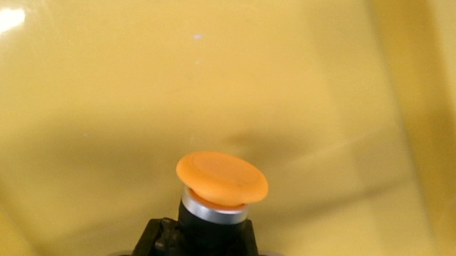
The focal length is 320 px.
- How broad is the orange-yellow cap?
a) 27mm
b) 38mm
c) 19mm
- b)
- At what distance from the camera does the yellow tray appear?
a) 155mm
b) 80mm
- a)
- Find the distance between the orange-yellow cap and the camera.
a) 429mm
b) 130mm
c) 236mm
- b)
